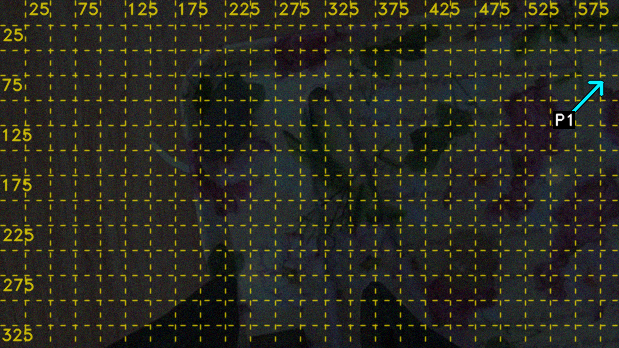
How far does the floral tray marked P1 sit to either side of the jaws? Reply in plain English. 13.6 cm to the right or so.
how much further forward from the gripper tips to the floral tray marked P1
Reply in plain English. Something like 12.5 cm.
